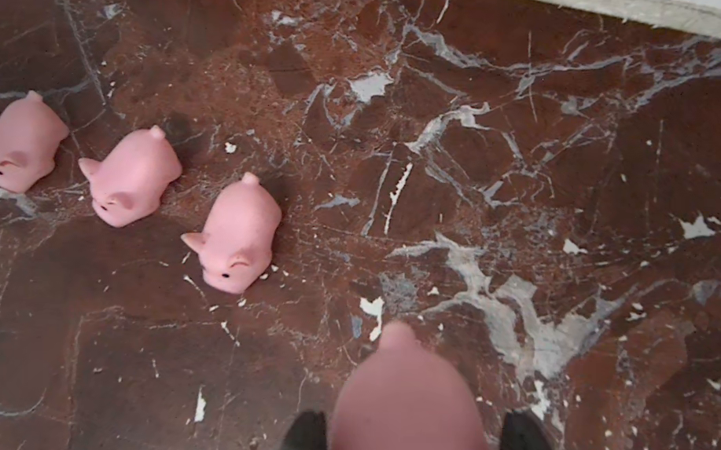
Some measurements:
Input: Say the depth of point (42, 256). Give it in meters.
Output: 0.299 m
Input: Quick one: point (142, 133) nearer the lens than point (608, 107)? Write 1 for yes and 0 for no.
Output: 0
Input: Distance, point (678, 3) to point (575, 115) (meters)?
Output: 0.072 m
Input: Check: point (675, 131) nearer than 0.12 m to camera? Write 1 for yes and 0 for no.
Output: 0
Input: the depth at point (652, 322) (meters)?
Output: 0.209 m
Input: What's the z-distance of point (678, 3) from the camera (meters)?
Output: 0.163 m
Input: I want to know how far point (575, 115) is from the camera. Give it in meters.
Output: 0.230 m
